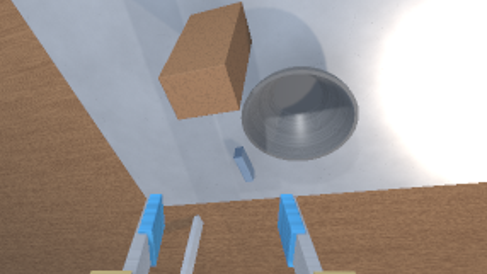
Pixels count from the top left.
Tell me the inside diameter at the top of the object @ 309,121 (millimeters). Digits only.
118
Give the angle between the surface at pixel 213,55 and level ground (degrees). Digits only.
90
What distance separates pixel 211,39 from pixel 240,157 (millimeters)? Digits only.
206
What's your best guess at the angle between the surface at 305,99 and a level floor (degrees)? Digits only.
1
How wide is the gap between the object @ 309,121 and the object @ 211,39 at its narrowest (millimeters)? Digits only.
23
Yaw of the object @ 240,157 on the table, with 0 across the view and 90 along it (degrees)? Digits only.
70
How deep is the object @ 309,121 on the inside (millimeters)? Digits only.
51
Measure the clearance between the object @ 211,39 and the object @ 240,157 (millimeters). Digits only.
151
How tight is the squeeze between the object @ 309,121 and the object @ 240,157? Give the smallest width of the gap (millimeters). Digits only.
59
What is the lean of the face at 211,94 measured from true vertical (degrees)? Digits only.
90
